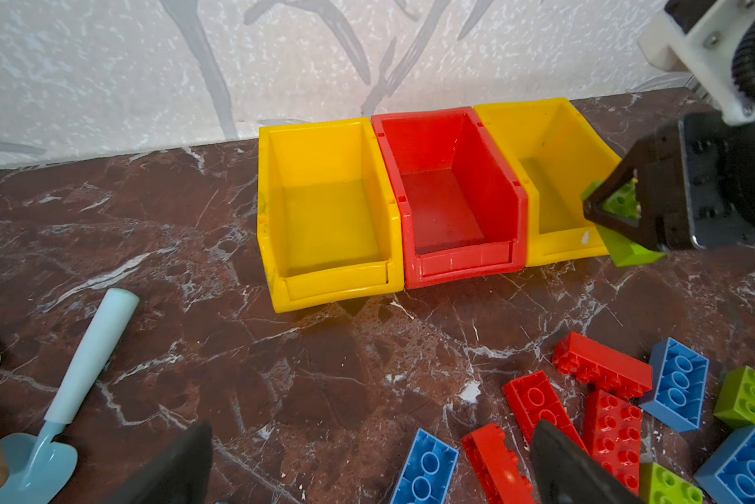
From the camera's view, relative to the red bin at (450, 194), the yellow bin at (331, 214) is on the left.
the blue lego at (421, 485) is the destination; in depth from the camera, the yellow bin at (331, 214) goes closer
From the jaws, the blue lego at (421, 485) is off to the right as seen in the photo.
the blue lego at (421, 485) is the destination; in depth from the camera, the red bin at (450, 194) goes closer
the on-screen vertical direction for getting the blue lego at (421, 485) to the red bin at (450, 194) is up
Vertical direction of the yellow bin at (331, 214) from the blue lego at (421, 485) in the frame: up
